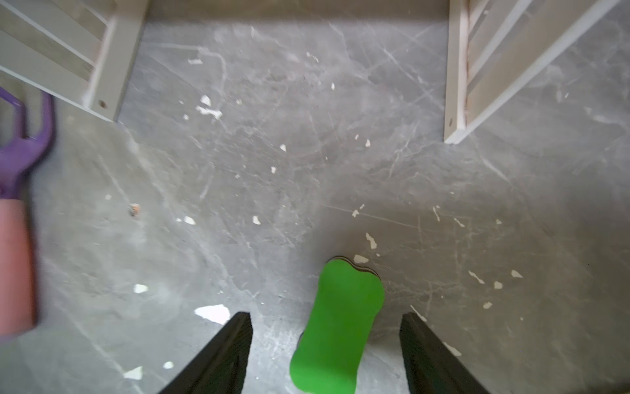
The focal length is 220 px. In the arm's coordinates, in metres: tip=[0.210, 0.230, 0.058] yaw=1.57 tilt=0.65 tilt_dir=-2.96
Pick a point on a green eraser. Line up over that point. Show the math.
Green eraser: pixel (351, 292)
Where the gripper would land: (331, 302)
Offset right in the image ≈ 0.012 m
Offset up in the image ≈ 0.005 m
Image right, in the arm's axes = (cos(yaw), sin(yaw)) = (cos(1.57), sin(1.57)) = (0.001, 1.000)
Image up, in the arm's axes = (-sin(yaw), cos(yaw)) = (-1.000, 0.001)
Move = offset right * image right + offset up * image up = 0.012 * (0.001, 1.000) + 0.005 * (-1.000, 0.001) = (-0.005, 0.012) m
New position = tip + move = (0.210, 0.230) + (-0.005, 0.012) = (0.205, 0.242) m
Distance to move = sqrt((-0.005)^2 + 0.012^2) = 0.013 m
Lined up already (within 0.02 m)? 0.013 < 0.02, so yes
